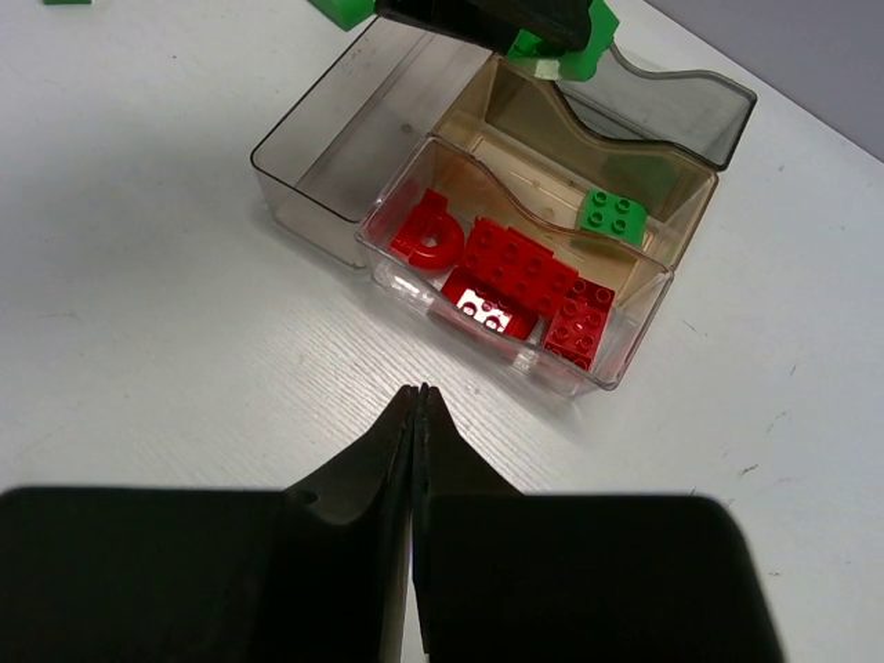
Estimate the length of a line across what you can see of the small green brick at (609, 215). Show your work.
Physical size: about 4.4 cm
Endpoints: (582, 207), (644, 226)
Size in the image = sqrt((644 - 582)^2 + (226 - 207)^2) = 65 px
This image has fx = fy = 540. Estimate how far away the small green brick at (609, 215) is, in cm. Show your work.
Distance = focal length * physical size / size in the image = 540 * 4.4 / 65 = 36.6 cm
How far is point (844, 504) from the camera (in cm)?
33.3
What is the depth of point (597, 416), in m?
0.335
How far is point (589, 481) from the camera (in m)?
0.322
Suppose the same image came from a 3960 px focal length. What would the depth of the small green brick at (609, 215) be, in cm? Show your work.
Distance = focal length * physical size / size in the image = 3960 * 4.4 / 65 = 268.1 cm
